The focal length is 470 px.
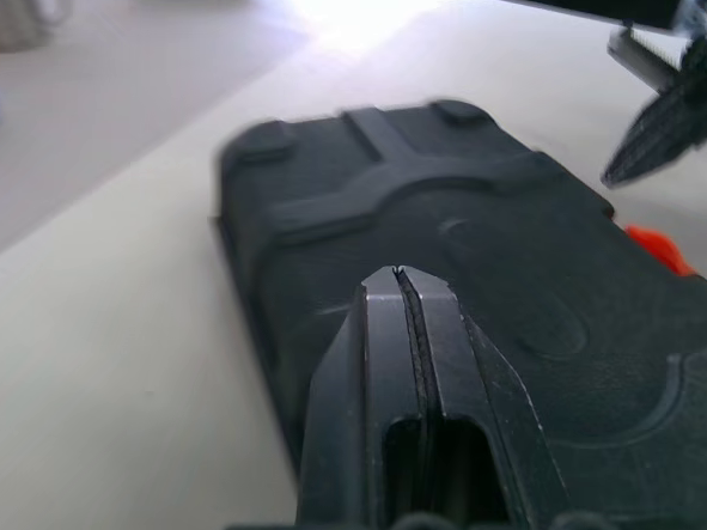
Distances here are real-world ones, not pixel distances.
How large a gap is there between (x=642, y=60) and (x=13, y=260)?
343 mm

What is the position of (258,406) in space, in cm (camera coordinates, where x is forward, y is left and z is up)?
(16.9, 3.4, -5.1)

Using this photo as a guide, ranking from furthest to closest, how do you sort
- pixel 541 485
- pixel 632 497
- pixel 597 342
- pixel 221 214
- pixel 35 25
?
pixel 35 25 > pixel 221 214 > pixel 597 342 > pixel 632 497 > pixel 541 485

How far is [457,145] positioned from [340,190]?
0.231 ft

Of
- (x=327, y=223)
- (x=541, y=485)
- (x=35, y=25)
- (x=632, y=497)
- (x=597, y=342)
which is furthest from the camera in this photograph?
(x=35, y=25)

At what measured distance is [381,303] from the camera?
0.073 m

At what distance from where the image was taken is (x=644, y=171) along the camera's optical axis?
249 millimetres

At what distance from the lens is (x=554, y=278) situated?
16.2 centimetres

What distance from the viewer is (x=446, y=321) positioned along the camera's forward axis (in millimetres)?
71

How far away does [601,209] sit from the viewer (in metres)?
0.197

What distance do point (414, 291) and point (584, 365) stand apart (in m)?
0.085

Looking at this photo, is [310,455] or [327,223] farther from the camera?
[327,223]

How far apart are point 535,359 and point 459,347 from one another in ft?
0.262

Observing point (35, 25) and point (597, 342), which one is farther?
point (35, 25)

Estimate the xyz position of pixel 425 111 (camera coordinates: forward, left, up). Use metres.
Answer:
(0.252, -0.039, 0.082)

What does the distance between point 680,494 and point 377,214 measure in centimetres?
12.4

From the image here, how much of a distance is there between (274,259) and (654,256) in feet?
0.472

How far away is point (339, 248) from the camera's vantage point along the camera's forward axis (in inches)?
6.69

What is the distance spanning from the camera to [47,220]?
0.770 feet

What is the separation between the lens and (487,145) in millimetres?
230

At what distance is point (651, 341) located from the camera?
0.144 metres

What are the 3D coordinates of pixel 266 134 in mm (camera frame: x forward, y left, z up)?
(222, 41, 61)
